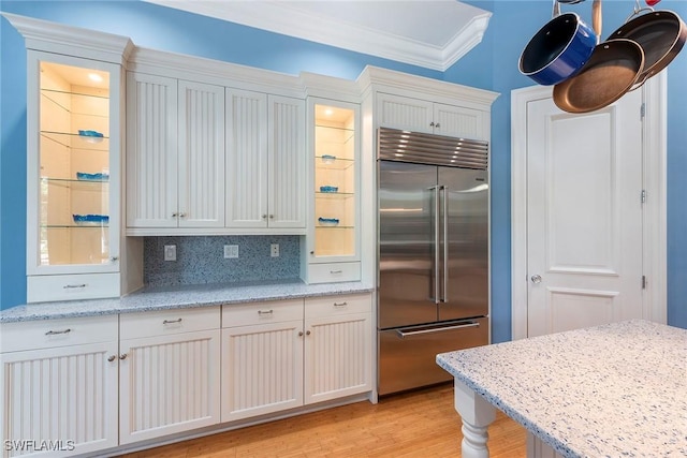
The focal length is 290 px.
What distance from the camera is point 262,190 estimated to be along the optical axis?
2211 millimetres

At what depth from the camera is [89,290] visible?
1.80m

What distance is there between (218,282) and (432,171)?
6.39 feet

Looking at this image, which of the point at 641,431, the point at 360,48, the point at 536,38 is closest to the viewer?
the point at 641,431

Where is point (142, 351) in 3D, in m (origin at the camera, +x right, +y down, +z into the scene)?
(-1.16, 0.71, 1.69)

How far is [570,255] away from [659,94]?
1.16 meters

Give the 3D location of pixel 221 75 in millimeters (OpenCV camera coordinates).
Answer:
(-873, -1100, 2100)

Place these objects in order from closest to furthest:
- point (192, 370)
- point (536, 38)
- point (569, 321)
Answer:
point (536, 38)
point (192, 370)
point (569, 321)

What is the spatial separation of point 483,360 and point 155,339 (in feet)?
5.71

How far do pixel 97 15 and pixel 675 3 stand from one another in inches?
153

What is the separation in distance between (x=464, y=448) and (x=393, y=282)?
1.32 m

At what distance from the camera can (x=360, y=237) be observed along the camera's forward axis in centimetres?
238

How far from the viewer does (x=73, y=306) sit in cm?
168

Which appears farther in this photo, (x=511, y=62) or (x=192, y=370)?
(x=511, y=62)

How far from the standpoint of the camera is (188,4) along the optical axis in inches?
92.5

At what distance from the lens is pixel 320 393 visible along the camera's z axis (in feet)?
6.77

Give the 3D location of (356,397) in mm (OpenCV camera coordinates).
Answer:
(103, 1290, 2242)

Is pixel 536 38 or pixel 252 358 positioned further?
pixel 252 358

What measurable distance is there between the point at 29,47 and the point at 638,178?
3.86 meters

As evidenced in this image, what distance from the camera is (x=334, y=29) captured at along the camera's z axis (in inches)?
107

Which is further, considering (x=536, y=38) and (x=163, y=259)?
(x=163, y=259)

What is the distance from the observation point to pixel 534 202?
2.37 metres

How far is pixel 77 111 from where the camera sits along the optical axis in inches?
74.2
